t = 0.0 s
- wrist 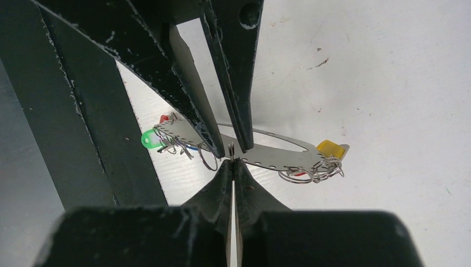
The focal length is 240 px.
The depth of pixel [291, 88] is 11 inches.
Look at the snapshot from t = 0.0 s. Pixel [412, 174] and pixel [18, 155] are 19 inches apart.
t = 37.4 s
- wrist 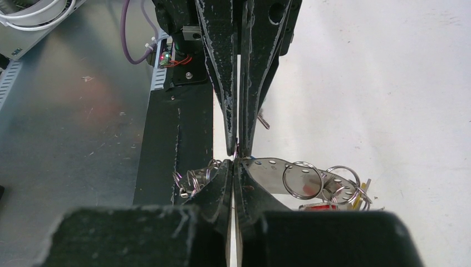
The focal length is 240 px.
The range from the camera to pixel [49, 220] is 15 inches.
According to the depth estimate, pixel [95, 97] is 19 inches from the camera.
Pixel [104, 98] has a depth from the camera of 19 inches.
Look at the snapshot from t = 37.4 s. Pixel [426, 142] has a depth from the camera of 14 inches.
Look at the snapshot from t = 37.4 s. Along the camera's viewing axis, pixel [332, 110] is 16 inches out.
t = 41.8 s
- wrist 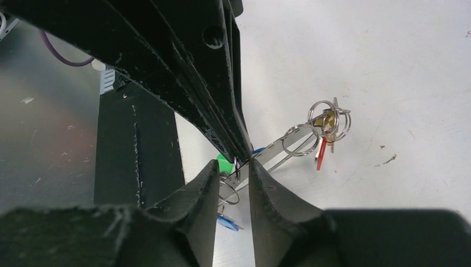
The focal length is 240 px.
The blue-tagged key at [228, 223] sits 10 inches from the camera.
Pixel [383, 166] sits 10 inches from the camera.
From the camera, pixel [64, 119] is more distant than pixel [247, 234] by 6 inches.
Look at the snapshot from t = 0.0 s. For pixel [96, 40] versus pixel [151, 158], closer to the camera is pixel [96, 40].
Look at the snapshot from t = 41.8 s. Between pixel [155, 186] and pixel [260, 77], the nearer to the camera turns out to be pixel [155, 186].
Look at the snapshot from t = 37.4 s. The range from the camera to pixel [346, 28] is 19 inches.
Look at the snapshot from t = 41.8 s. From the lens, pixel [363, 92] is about 12 inches away.
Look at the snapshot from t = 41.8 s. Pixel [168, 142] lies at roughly 13 inches from the camera.
